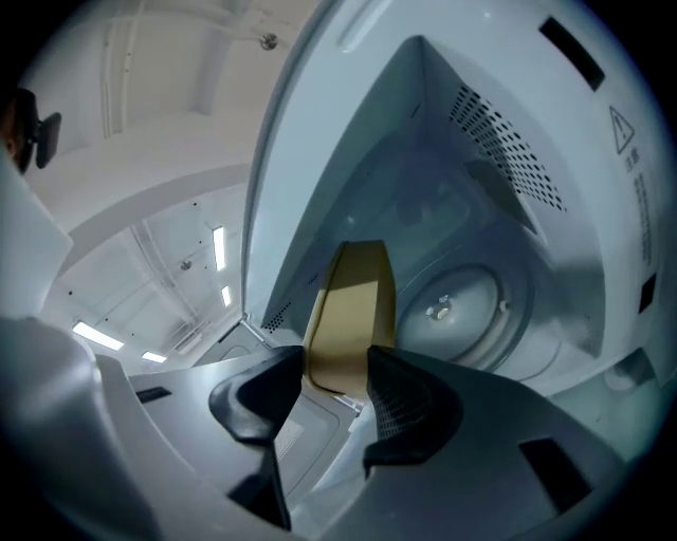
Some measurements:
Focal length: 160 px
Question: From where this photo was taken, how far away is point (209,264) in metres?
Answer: 3.67 m

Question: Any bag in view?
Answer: no

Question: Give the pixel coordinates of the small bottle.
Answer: small bottle not found

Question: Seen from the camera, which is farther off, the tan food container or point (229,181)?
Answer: point (229,181)

